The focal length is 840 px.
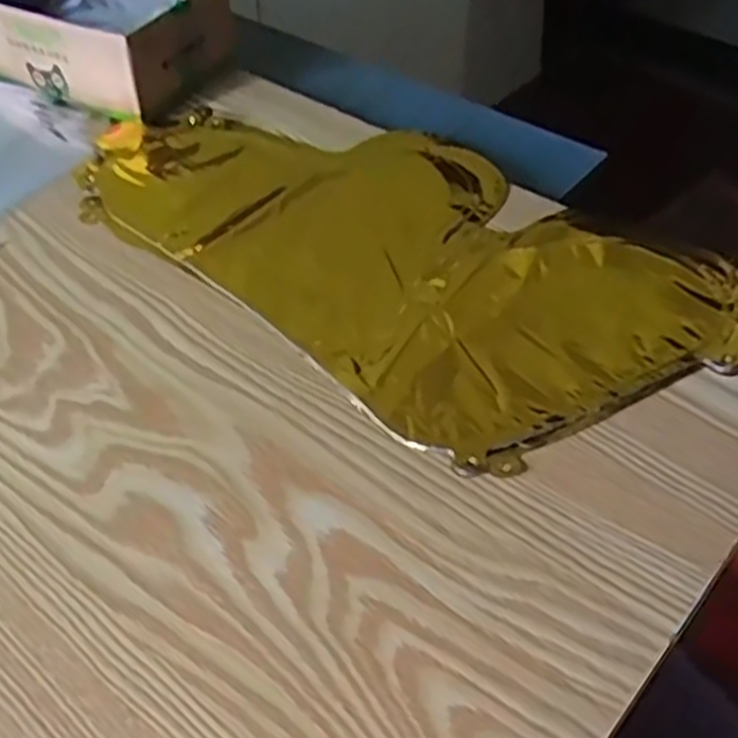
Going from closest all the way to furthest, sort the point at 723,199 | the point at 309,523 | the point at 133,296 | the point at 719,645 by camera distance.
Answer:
the point at 309,523, the point at 133,296, the point at 719,645, the point at 723,199

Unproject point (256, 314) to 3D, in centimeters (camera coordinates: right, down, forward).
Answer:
(-6.7, -3.2, 49.6)

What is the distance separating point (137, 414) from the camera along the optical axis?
1.460 ft

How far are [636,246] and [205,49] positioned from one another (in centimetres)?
38.1

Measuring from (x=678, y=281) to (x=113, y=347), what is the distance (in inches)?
13.10

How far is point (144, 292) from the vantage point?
20.19 inches

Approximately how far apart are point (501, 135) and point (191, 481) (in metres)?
0.418

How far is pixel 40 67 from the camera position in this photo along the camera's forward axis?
0.658 m

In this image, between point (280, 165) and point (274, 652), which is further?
point (280, 165)

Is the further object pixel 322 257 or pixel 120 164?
pixel 120 164

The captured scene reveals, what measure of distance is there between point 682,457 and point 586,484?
0.051m

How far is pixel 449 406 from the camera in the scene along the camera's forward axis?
1.440ft

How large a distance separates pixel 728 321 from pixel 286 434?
0.256 meters

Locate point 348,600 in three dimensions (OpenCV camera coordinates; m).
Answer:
(-0.009, 0.102, 0.368)

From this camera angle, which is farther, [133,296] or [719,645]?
[719,645]

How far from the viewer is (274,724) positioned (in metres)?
0.330

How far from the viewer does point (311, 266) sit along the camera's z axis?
52.3 cm

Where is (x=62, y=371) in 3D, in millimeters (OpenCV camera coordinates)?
(-175, 2, 468)

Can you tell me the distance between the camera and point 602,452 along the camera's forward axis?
425mm

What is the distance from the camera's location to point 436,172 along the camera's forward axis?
584 mm

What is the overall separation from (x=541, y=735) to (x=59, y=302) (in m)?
0.364

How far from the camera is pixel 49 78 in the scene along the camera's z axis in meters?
0.661

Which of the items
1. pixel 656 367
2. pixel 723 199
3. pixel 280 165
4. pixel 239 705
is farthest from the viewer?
pixel 723 199
